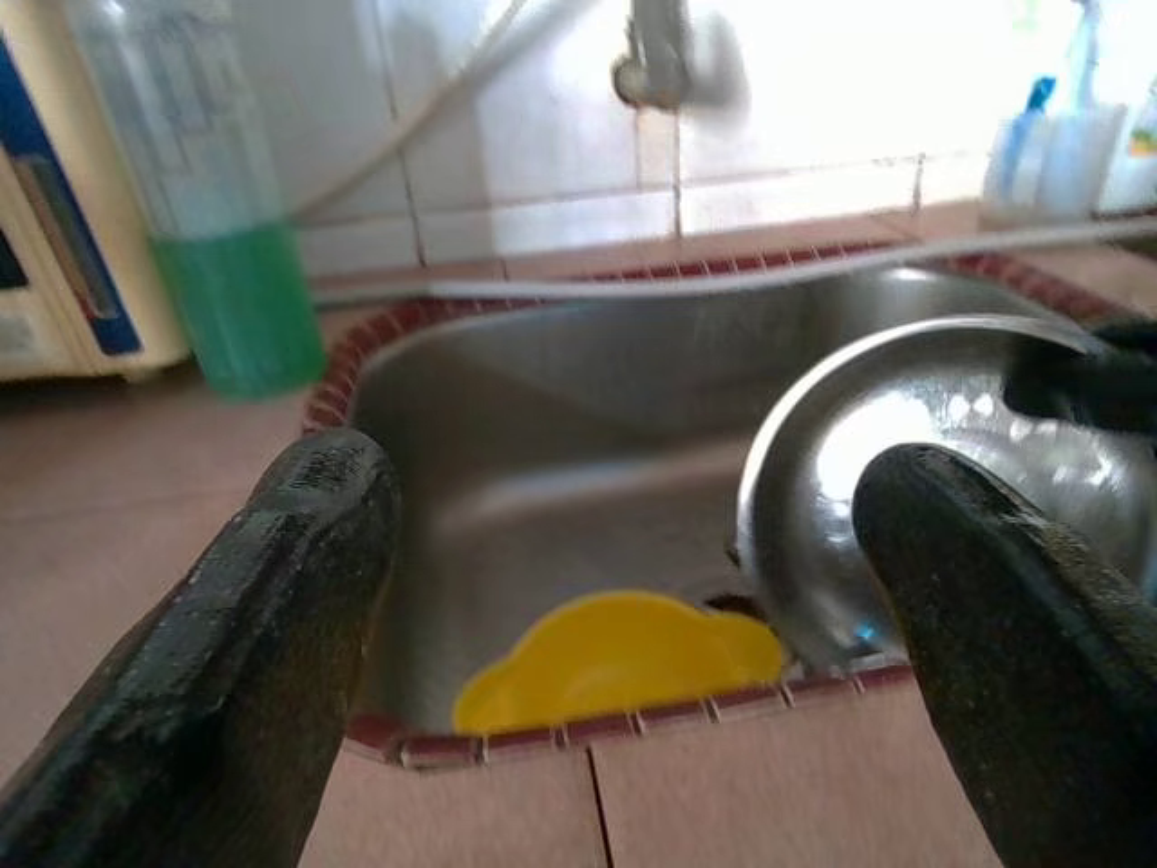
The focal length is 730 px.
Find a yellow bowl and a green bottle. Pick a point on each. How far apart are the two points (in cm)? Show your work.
Yellow bowl: pixel (628, 650), depth ~ 35.9 cm
Green bottle: pixel (163, 58), depth ~ 28.2 cm
Offset across the image ~ 31.5 cm
Depth offset = 35.9 - 28.2 = 7.7 cm
Distance = sqrt(offset across the image**2 + depth offset**2) = sqrt(31.5**2 + 7.7**2) = 32.4 cm
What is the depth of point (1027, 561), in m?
0.070
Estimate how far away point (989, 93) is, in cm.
53.8
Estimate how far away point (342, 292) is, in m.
0.455
